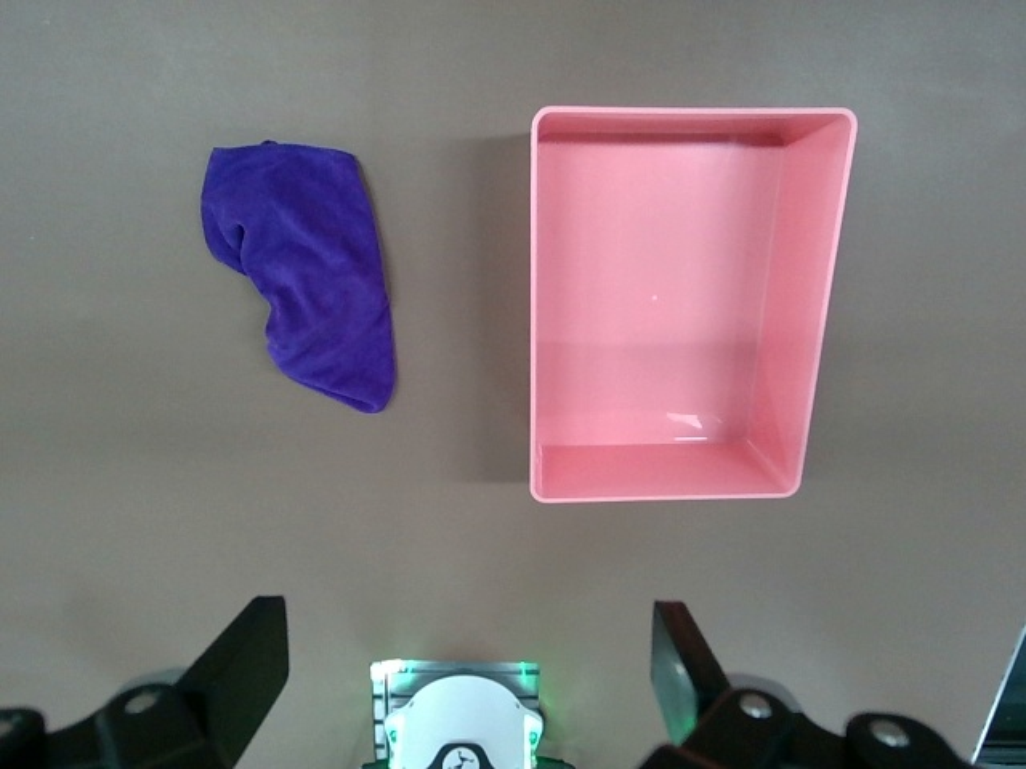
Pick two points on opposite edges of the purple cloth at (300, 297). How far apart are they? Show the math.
Real size: about 22.1 cm
Opposite edges: (275, 142), (316, 389)
Apparent size = sqrt((316 - 275)^2 + (389 - 142)^2) = 250 px
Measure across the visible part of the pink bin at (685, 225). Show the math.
Real size: about 25.1 cm
Opposite edges: (533, 304), (826, 306)
Apparent size = sqrt((826 - 533)^2 + (306 - 304)^2) = 293 px
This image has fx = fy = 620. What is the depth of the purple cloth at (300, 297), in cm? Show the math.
Depth = focal length * real size / apparent size = 620 * 22.1 / 250 = 54.8 cm
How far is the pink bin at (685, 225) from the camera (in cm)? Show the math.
Depth = focal length * real size / apparent size = 620 * 25.1 / 293 = 53.1 cm
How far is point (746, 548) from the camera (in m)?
0.686
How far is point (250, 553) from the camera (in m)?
0.671
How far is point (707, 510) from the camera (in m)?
0.668
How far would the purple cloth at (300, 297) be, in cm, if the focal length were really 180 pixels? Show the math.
Depth = focal length * real size / apparent size = 180 * 22.1 / 250 = 15.9 cm
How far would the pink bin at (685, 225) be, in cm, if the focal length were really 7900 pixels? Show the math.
Depth = focal length * real size / apparent size = 7900 * 25.1 / 293 = 676.8 cm
